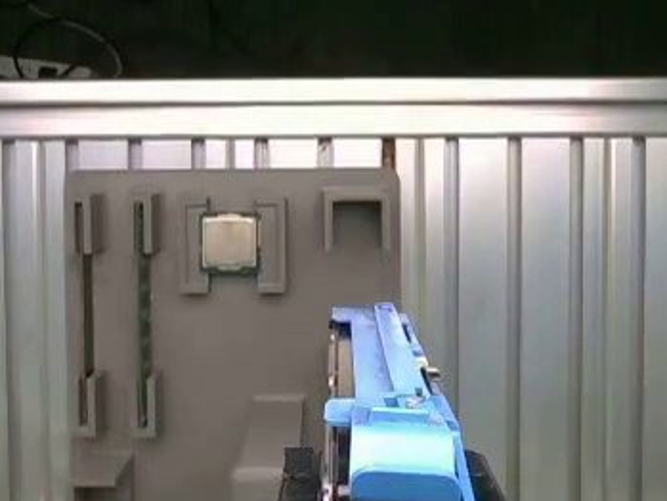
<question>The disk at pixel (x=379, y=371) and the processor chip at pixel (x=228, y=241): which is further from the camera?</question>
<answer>processor chip</answer>
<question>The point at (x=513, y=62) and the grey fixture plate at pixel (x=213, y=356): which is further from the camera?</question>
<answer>point at (x=513, y=62)</answer>
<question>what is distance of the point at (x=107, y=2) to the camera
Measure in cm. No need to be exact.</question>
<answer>129</answer>
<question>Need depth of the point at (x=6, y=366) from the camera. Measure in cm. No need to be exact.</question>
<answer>49</answer>
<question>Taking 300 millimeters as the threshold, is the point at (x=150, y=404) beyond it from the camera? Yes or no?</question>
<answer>yes</answer>
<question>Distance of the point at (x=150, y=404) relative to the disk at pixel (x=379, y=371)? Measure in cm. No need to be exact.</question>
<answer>32</answer>
